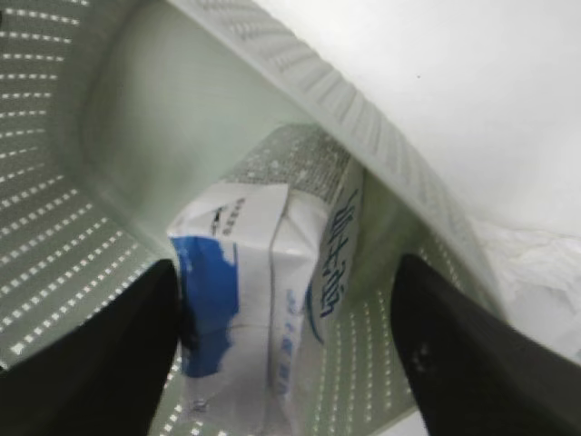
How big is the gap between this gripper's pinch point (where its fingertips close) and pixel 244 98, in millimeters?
159

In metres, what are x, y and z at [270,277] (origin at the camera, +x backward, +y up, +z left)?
(-0.104, -0.018, 0.005)

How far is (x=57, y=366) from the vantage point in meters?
0.072

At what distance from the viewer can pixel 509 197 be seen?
0.779 ft

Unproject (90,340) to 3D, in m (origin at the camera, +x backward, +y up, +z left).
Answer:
(-0.080, -0.025, 0.036)

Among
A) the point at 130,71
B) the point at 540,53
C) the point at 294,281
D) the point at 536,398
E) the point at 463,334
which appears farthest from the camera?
the point at 130,71

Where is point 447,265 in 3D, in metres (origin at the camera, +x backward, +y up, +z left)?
(-0.231, -0.033, -0.080)

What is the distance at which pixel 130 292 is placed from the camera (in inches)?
3.87

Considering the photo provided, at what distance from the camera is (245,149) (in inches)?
10.19

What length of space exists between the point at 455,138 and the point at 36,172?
23.5 centimetres

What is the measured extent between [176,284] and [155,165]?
17.1 centimetres

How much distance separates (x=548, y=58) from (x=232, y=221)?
0.642 ft

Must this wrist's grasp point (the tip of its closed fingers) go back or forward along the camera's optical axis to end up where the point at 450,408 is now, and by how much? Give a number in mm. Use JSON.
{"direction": "back", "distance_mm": 34}

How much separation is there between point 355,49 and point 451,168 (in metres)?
0.082

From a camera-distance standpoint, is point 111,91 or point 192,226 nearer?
point 192,226

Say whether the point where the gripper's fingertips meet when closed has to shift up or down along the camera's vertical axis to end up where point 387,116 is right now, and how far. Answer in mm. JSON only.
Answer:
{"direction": "up", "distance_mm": 71}

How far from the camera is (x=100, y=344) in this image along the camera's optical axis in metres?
0.079

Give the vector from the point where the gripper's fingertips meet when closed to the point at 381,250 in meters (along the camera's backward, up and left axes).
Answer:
(-0.137, -0.003, -0.053)

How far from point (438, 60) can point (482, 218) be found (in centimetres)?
8.6

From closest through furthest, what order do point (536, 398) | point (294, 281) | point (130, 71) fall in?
point (536, 398) < point (294, 281) < point (130, 71)

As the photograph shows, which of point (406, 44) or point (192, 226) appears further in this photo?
point (406, 44)

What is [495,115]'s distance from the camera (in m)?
0.232

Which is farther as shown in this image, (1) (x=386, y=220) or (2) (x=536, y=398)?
(1) (x=386, y=220)

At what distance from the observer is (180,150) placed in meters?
0.268

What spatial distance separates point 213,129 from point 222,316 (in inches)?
6.66

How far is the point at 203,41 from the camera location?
24.9cm

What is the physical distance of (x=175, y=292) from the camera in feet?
0.383
